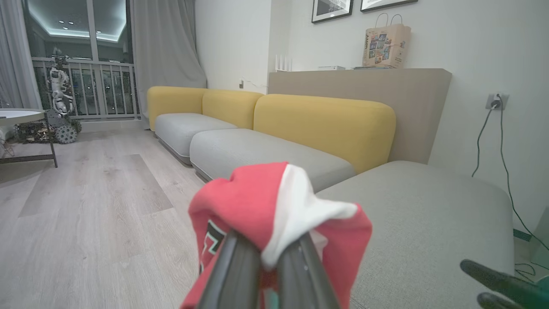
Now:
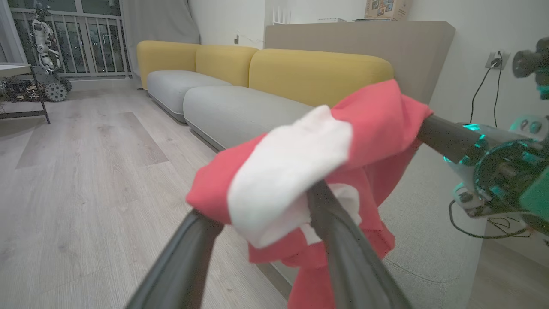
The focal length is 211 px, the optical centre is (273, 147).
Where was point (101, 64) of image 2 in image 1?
[111, 106]
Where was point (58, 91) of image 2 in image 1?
[69, 133]
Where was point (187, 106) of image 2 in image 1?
[193, 150]
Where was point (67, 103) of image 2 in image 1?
[75, 144]
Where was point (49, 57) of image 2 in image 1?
[63, 102]
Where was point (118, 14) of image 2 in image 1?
[131, 62]
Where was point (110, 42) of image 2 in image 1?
[122, 87]
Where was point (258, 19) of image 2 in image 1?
[262, 66]
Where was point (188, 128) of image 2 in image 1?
[194, 170]
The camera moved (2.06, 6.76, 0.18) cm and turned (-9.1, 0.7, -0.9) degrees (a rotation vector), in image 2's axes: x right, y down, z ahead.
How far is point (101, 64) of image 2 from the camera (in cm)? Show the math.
Match in image 1: (111, 106)
Lens distortion: too large to triangulate
Depth by eye ≈ 291.5 cm
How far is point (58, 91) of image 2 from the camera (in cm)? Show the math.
Match in image 1: (69, 133)
Lens distortion: too large to triangulate
Depth by eye ≈ 218.1 cm
